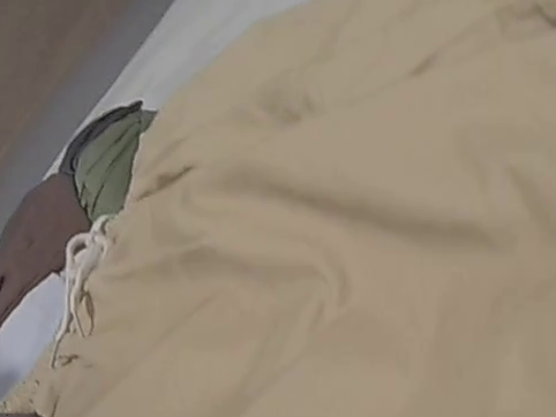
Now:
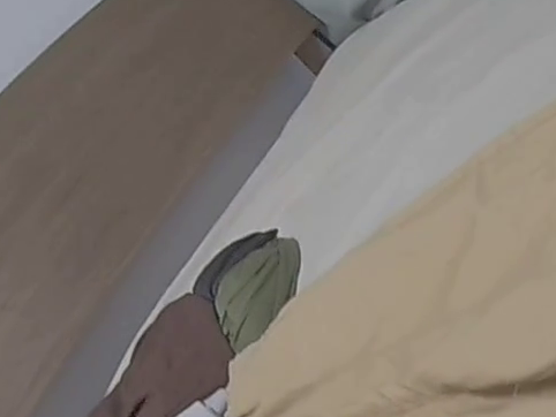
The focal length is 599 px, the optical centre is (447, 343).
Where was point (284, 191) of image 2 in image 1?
[156, 69]
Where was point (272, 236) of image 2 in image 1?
[136, 108]
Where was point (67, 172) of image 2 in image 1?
out of view
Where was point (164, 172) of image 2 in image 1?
[40, 63]
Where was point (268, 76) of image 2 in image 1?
out of view
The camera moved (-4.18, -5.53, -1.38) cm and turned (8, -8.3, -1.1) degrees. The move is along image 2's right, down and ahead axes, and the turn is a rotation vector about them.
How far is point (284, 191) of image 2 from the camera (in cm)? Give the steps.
Same point in image 1: (156, 69)
Lens distortion: too large to triangulate
Depth ~ 86.3 cm
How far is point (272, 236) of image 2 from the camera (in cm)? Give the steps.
Same point in image 1: (136, 108)
Lens distortion: too large to triangulate
Depth ~ 68.6 cm
